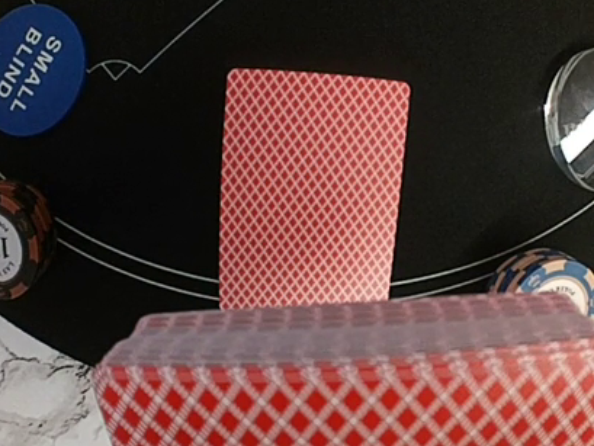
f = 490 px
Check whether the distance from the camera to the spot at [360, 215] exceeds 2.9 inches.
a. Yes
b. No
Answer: a
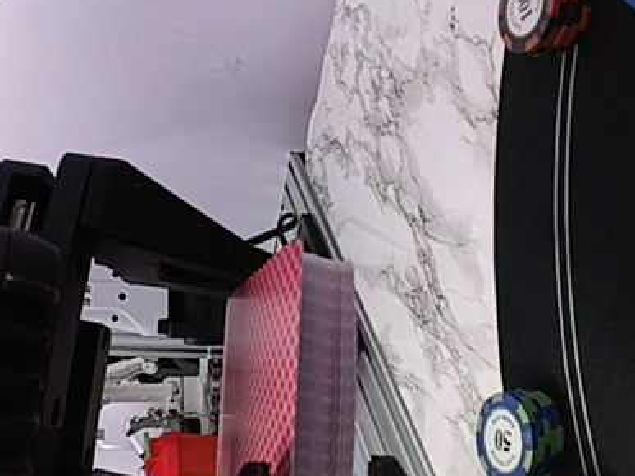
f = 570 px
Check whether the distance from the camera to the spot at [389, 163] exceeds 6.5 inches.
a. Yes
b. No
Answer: a
